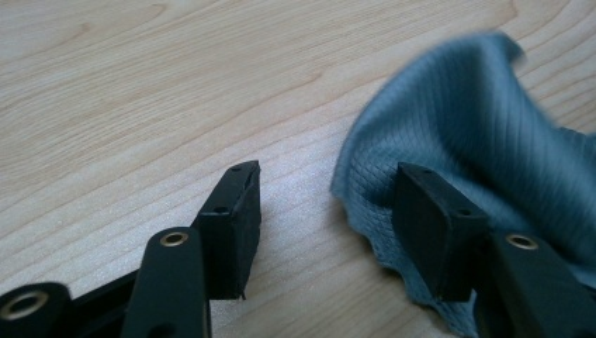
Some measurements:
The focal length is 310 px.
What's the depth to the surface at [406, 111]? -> The surface at [406, 111] appears at a camera distance of 3.9 inches.
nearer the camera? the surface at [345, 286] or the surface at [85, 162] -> Of the surface at [345, 286] and the surface at [85, 162], the lower depth value goes to the surface at [345, 286].
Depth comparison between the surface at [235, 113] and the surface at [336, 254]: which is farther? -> Of the surface at [235, 113] and the surface at [336, 254], the more remote from the camera is the surface at [235, 113].
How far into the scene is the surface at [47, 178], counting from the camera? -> From the viewpoint of this photo, the surface at [47, 178] is 4.6 inches away.
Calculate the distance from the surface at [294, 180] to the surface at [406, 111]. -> The Euclidean distance from the surface at [294, 180] to the surface at [406, 111] measures 1.9 inches.
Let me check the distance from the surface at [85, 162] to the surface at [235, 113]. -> The distance of the surface at [85, 162] from the surface at [235, 113] is about 2.5 inches.
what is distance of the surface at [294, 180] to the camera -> Seen from the camera, the surface at [294, 180] lies at a depth of 4.6 inches.
